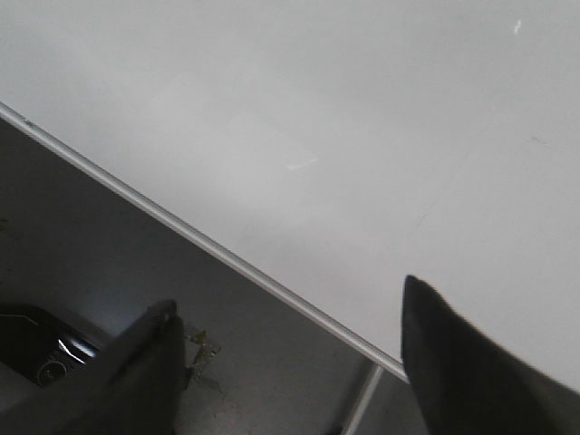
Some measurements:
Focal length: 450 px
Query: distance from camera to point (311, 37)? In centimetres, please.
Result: 30.2
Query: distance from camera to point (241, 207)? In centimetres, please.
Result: 40.4
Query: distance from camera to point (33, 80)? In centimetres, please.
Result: 41.1
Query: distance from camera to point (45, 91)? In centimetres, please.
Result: 41.2
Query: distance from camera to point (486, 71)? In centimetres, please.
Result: 27.5
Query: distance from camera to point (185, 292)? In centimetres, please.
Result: 109.4
